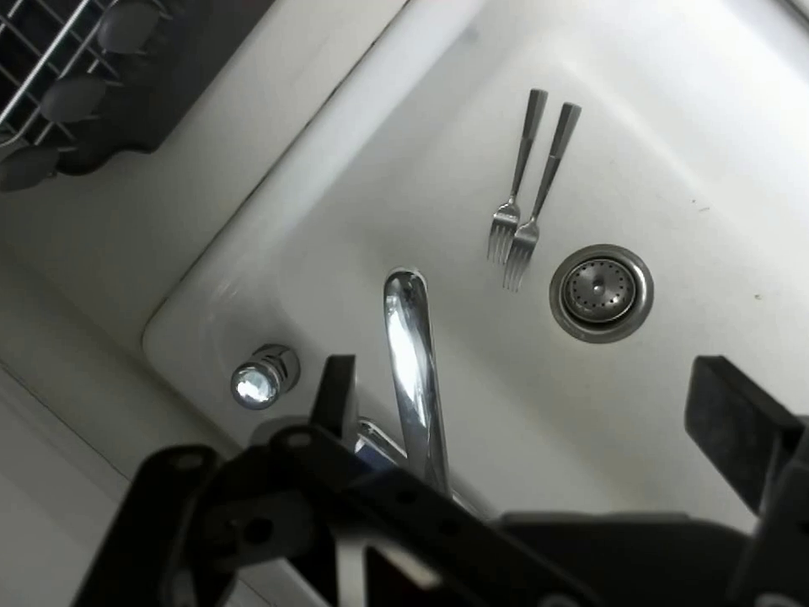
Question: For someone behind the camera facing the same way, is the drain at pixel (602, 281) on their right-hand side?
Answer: yes

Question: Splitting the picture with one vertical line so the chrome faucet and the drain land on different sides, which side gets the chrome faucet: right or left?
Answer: left

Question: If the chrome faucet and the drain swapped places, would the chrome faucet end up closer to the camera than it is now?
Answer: no

